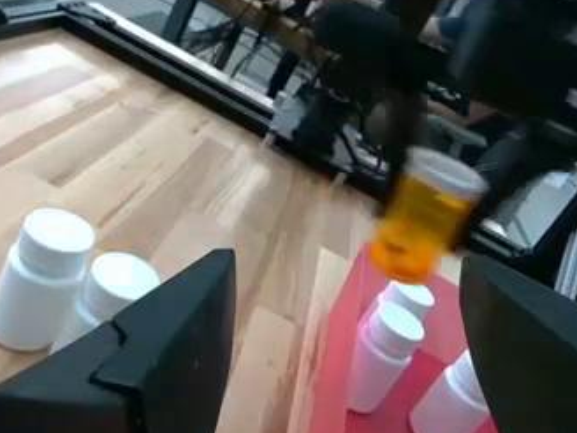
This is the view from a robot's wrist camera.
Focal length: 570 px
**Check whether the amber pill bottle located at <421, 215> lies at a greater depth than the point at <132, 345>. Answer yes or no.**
Yes.

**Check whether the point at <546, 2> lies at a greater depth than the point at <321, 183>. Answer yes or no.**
No.

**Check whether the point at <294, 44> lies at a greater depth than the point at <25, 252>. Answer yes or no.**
Yes.

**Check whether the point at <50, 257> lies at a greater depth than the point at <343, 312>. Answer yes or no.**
No.

